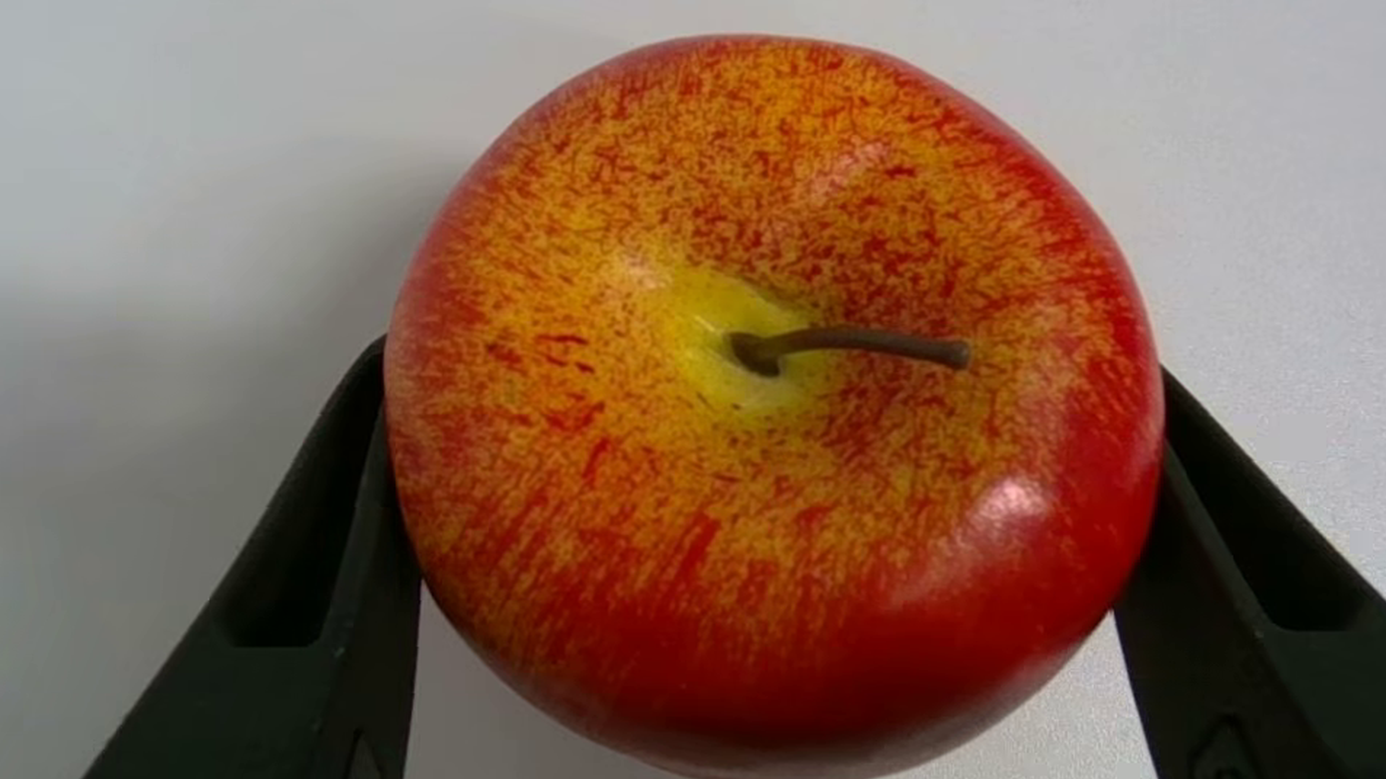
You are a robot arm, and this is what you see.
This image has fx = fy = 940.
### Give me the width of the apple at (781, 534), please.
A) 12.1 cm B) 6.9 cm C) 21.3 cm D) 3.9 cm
B

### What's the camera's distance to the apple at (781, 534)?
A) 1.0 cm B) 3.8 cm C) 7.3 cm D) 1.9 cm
C

